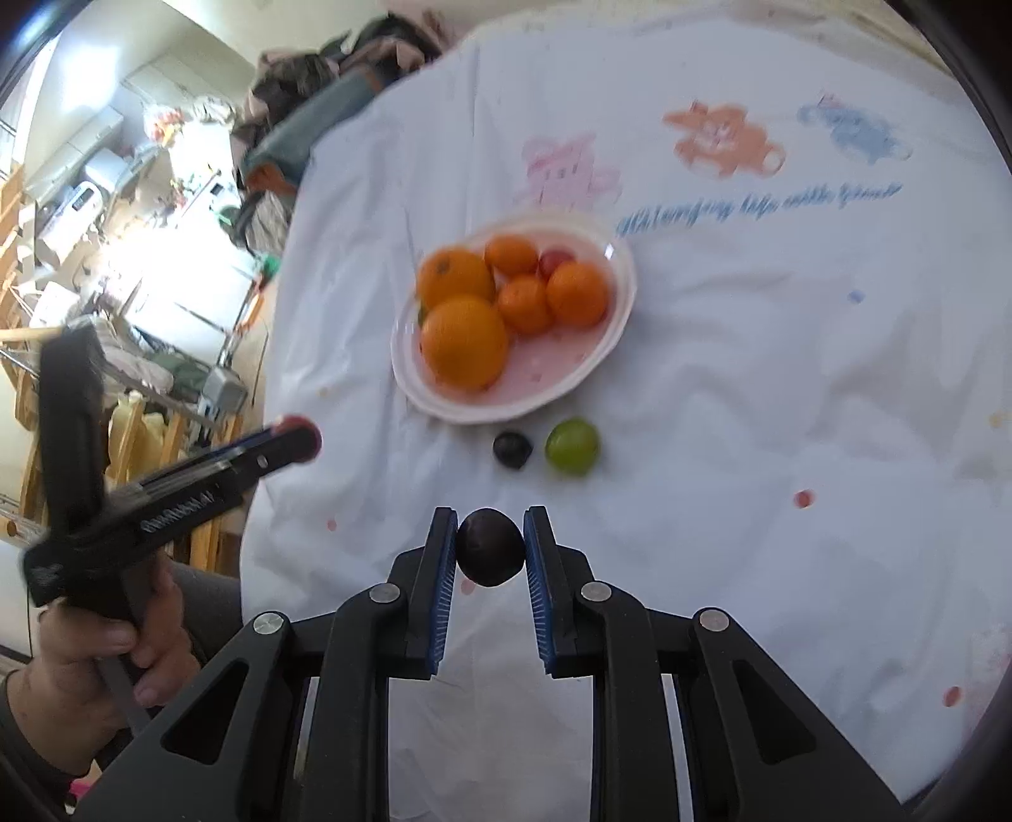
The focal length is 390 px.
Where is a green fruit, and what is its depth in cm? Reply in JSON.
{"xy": [574, 441], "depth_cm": 21.4}
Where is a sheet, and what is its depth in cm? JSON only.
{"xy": [799, 403], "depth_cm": 16.4}
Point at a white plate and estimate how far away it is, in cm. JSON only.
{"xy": [546, 367], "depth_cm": 26.7}
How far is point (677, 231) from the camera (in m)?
0.241
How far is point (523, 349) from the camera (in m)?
0.282
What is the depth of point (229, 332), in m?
2.106
